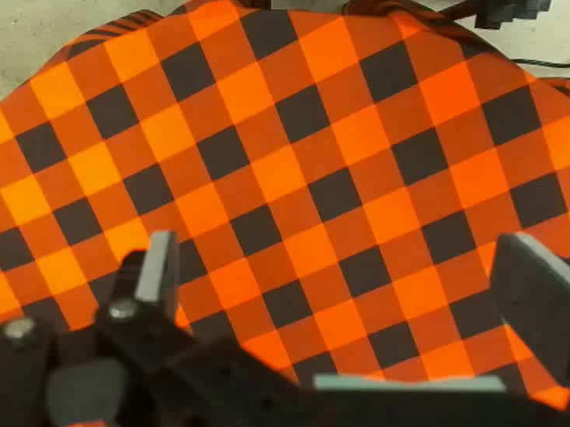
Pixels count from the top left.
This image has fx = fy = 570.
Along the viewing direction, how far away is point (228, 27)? 487 millimeters.
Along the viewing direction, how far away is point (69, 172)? 529 millimeters.
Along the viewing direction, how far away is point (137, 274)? 134 millimeters.
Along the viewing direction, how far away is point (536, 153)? 510 millimeters.
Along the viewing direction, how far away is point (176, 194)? 532 millimeters.
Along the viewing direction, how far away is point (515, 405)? 100 millimeters.
